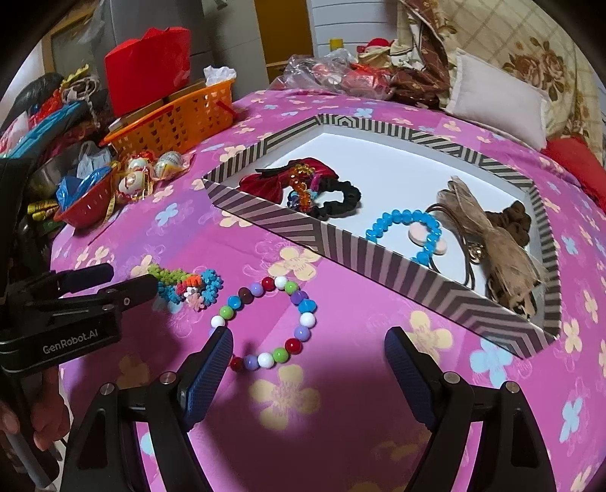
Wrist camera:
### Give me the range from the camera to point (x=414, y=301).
approximately 14.4 cm

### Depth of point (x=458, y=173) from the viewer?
approximately 23.3 cm

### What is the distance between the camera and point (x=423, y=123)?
approximately 37.9 cm

